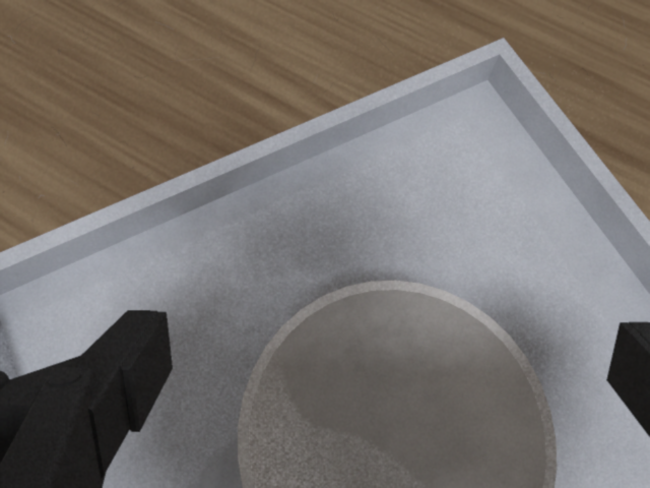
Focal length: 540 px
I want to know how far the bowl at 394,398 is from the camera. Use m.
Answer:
roughly 0.177m
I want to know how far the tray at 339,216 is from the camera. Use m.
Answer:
roughly 0.204m
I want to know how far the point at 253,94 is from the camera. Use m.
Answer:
roughly 0.227m
